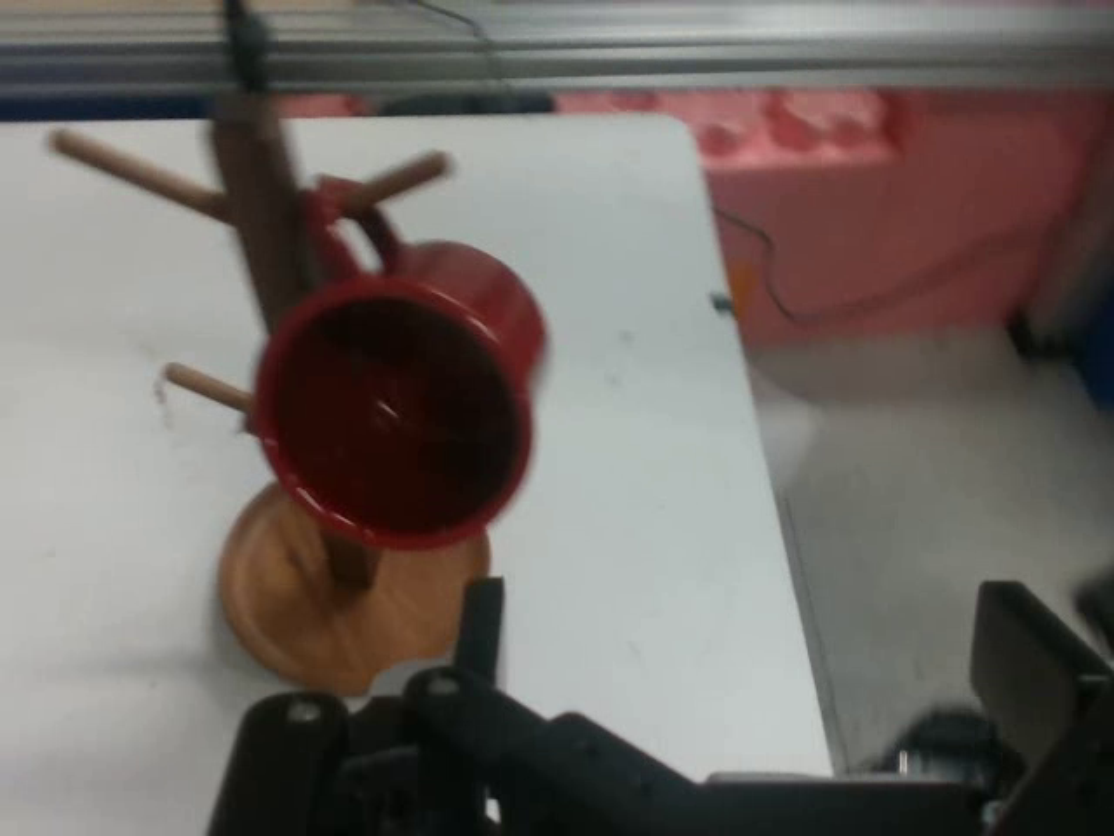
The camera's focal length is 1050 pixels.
Q: width check, the red mug vs 5 cm: is it wider
True or false?
A: true
Q: The red mug and the wooden mug tree: which of them is farther from the lens? Answer in a sentence.
A: Comparing the red mug with the wooden mug tree, the object at greater depth is the wooden mug tree.
